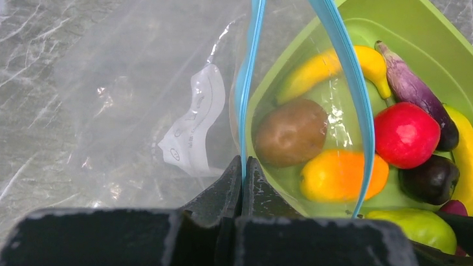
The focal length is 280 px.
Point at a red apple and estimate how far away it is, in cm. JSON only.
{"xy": [407, 131], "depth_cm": 30.8}
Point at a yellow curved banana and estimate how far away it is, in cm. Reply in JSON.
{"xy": [472, 188], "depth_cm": 36.8}
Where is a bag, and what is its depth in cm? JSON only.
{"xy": [160, 74], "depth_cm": 31.7}
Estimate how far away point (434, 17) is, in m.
0.318
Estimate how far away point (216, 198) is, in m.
0.089
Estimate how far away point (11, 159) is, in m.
0.279
